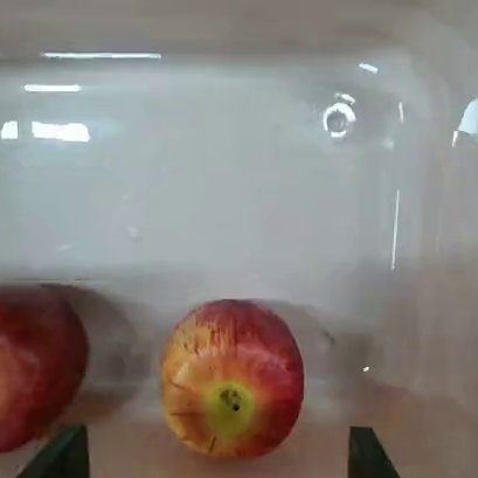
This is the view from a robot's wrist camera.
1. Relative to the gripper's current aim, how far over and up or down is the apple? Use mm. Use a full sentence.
Lining up the fingers on the apple means moving them 2 millimeters to the right and 11 millimeters up.
